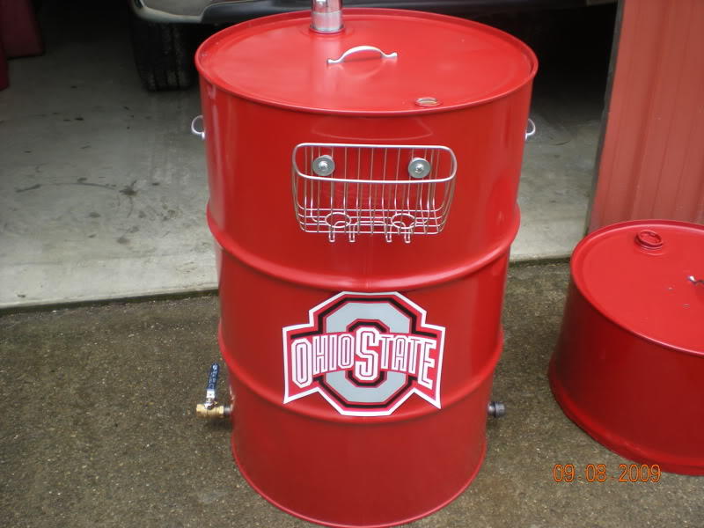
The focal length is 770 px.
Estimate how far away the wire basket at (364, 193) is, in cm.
110.4
